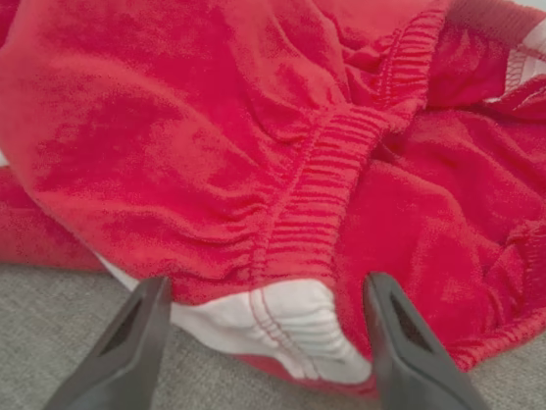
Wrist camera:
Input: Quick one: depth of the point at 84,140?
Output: 12.7 cm.
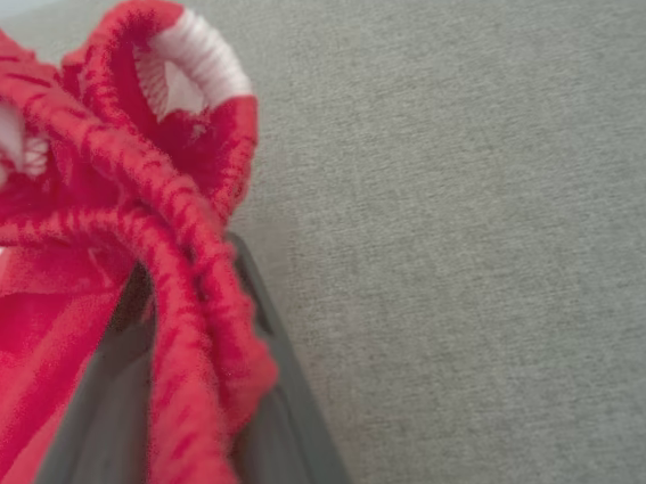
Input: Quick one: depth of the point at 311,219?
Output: 19.2 cm.
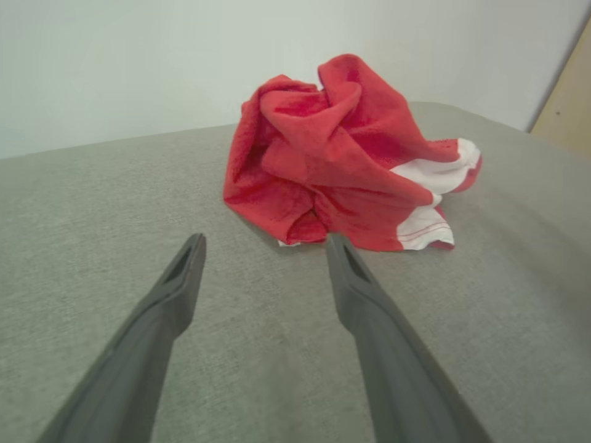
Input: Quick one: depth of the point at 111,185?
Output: 25.3 cm.
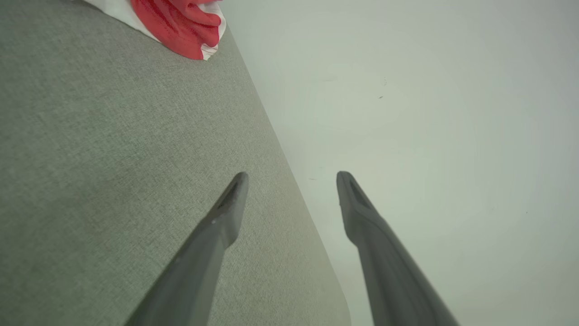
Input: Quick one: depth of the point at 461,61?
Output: 52.1 cm.
